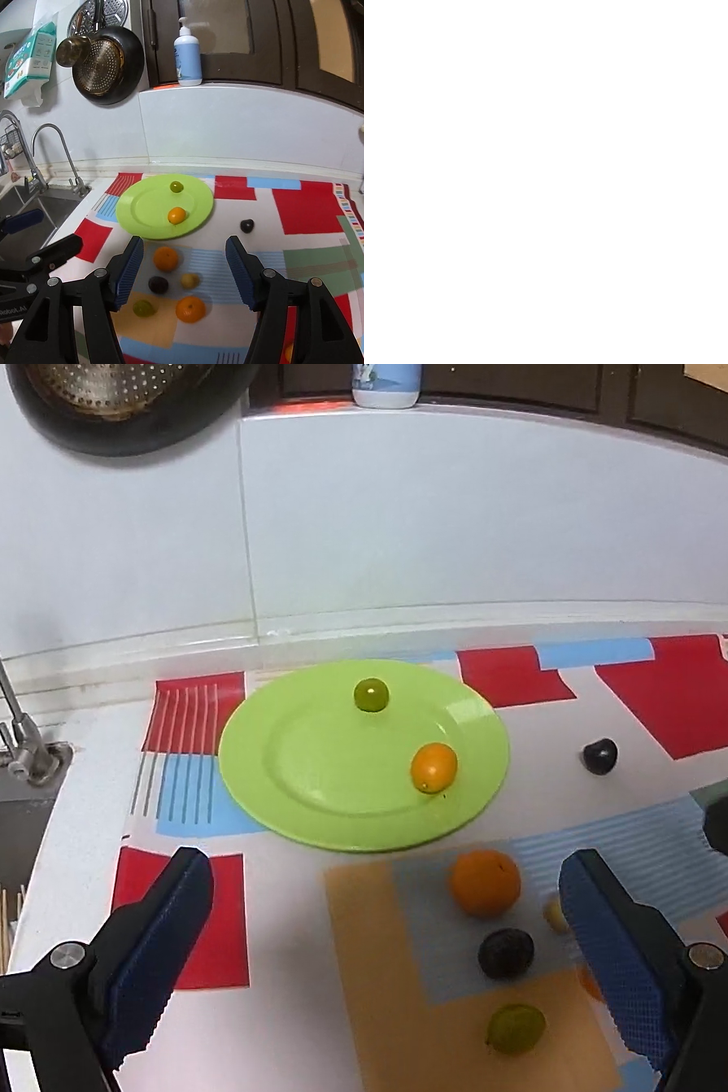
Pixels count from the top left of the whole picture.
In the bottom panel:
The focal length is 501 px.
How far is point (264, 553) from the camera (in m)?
0.415
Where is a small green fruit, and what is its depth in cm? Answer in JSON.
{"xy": [371, 694], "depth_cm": 42.2}
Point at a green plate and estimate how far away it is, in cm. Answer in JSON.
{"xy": [303, 811], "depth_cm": 32.9}
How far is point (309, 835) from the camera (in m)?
0.306
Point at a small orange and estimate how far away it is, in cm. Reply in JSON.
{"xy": [432, 767], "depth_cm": 34.1}
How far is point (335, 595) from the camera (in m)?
0.454
